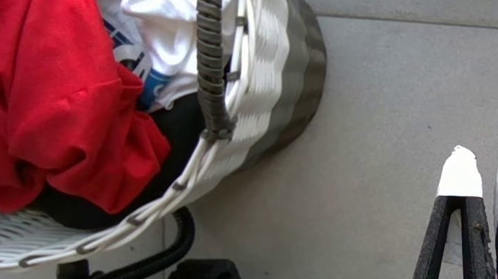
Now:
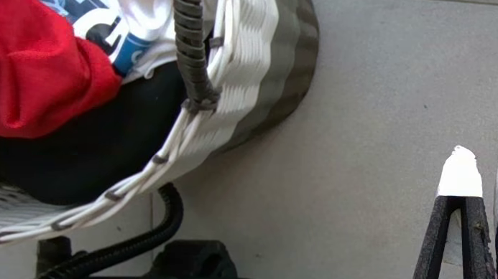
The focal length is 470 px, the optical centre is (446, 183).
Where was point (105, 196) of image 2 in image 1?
[127, 221]
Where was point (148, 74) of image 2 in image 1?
[168, 106]
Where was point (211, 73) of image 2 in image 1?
[228, 105]
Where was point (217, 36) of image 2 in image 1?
[234, 70]
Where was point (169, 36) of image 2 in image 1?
[189, 71]
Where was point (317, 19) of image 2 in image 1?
[324, 44]
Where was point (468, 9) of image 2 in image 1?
[470, 33]
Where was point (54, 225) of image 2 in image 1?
[79, 249]
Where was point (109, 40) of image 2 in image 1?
[133, 75]
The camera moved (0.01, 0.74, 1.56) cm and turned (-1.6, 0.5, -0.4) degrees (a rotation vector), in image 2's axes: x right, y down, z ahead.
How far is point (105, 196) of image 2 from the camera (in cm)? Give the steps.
In image 1: (127, 221)
Lens distortion: small
With the camera's turn undone = (127, 221) rotated by (1.6, -0.5, 0.4) degrees = (121, 206)
Disparity in x = 121 - 105 = 16 px
Pixels from centre = 121 - 446 = -325 px
Depth = (focal length × move right - pixels from centre × move ahead) / disparity = (470 × 0.01 - (-325) × 1.56) / 16 = (4.7 - (-507)) / 16 = 511.7 / 16 = 32.0 cm
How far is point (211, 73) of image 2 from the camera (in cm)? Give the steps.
In image 1: (228, 105)
Lens distortion: small
With the camera's turn undone = (228, 105) rotated by (1.6, -0.5, 0.4) degrees = (222, 90)
Disparity in y = 90 - 73 = 17 px
Pixels from centre = 90 - 183 = -93 px
Depth = (focal length × move down - pixels from centre × move ahead) / disparity = (470 × 0.74 - (-93) × 1.56) / 17 = (347.8 - (-145.08)) / 17 = 492.88 / 17 = 29.0 cm
